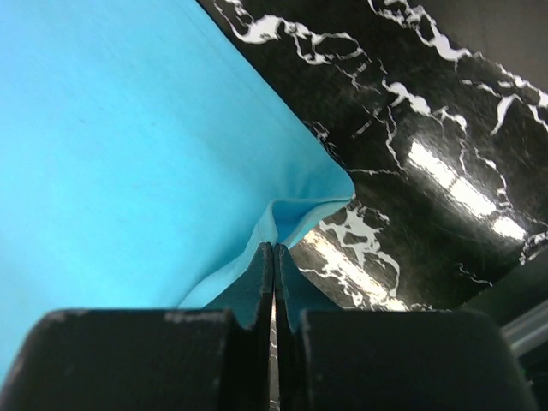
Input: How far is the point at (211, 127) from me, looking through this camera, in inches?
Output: 10.1
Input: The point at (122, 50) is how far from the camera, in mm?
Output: 261
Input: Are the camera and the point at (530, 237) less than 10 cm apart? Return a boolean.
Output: False
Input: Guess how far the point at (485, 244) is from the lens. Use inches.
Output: 8.7
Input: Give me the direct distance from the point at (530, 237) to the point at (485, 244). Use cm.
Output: 2.6
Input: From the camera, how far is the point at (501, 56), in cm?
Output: 18.9
